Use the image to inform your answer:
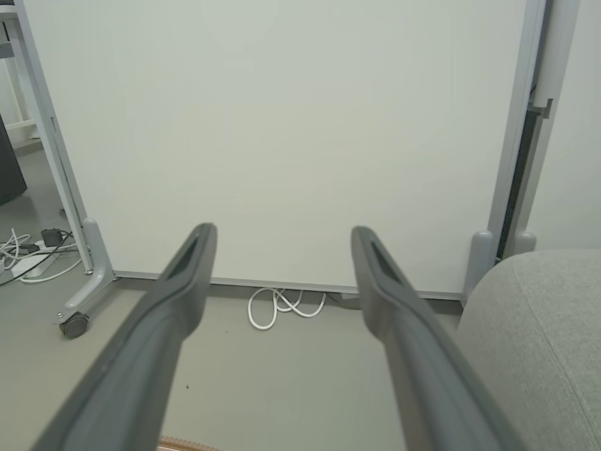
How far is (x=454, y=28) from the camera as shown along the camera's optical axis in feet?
1.863

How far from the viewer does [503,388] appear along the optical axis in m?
0.346

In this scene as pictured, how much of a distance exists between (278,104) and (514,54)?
1.383 feet

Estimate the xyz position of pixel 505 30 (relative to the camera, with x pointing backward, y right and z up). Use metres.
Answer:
(-0.557, 0.339, 0.324)

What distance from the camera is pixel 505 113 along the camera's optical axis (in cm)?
61.4

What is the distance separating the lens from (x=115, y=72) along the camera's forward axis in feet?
2.280

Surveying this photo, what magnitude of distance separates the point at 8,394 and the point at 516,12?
121.6cm

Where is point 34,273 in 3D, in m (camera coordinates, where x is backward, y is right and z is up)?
(-1.100, -0.906, -0.164)

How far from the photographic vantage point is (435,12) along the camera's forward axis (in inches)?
22.11

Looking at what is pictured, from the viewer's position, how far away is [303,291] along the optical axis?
0.956m

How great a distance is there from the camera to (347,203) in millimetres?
743

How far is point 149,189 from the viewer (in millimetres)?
812

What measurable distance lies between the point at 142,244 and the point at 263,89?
1.737 feet

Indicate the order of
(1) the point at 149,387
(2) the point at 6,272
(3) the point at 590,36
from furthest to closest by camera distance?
(2) the point at 6,272 > (3) the point at 590,36 > (1) the point at 149,387

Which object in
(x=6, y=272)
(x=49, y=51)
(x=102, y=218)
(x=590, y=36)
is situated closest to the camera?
(x=590, y=36)

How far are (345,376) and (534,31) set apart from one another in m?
0.714

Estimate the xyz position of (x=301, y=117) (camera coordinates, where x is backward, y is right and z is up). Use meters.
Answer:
(-0.675, 0.000, 0.216)

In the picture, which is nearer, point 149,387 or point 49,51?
point 149,387

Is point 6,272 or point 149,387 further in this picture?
point 6,272

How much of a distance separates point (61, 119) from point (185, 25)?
397 millimetres

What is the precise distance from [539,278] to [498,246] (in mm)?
368

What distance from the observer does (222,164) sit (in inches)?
29.54

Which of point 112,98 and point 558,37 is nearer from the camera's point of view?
point 558,37
